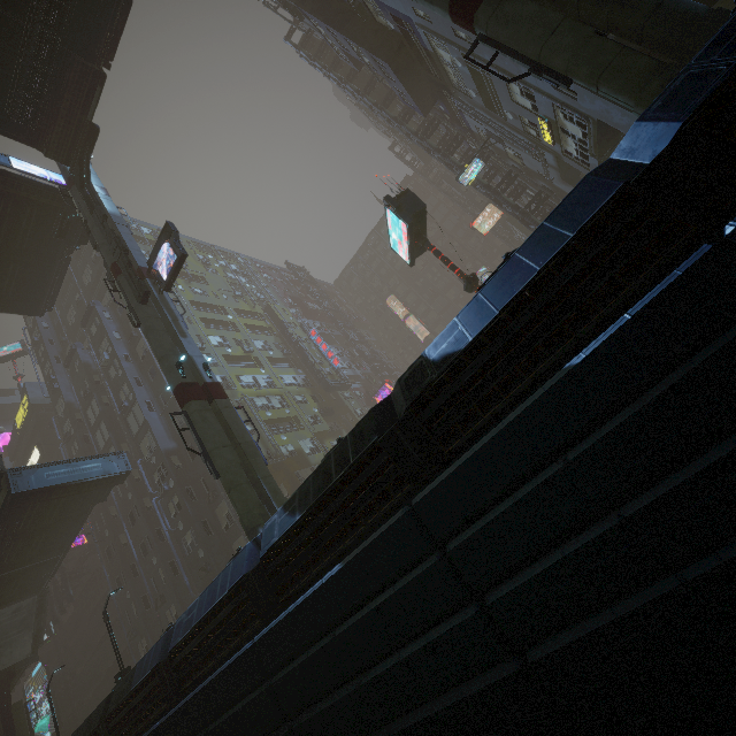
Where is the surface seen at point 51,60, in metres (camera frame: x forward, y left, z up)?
(19.47, 16.76, 16.27)

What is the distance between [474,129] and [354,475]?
30.1 metres

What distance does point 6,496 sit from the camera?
65.4 feet

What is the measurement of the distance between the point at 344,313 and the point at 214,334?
2817 cm

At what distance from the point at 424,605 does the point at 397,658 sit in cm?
133

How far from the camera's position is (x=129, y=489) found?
1275 inches

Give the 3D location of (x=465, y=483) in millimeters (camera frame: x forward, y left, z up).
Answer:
(6215, -1641, -1952)

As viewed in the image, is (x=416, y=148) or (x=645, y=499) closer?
(x=645, y=499)

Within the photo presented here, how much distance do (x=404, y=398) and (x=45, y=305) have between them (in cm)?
3429

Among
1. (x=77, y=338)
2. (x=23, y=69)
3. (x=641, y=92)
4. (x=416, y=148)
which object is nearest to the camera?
(x=641, y=92)

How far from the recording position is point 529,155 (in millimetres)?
24344

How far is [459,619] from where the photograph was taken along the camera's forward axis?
247 inches

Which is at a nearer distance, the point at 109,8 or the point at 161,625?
the point at 109,8

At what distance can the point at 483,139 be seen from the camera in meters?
29.0

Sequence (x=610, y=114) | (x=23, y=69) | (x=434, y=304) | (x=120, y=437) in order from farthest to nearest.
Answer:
(x=434, y=304) > (x=120, y=437) > (x=23, y=69) > (x=610, y=114)

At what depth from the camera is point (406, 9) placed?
1928 cm

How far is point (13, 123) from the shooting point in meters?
20.8

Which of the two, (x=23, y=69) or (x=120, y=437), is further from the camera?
(x=120, y=437)

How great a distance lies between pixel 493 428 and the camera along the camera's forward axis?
19.9ft

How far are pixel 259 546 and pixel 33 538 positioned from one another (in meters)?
25.1

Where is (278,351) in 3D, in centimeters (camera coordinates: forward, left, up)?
(4659, 1128, 211)

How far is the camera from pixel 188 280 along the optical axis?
155ft

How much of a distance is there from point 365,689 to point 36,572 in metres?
34.1
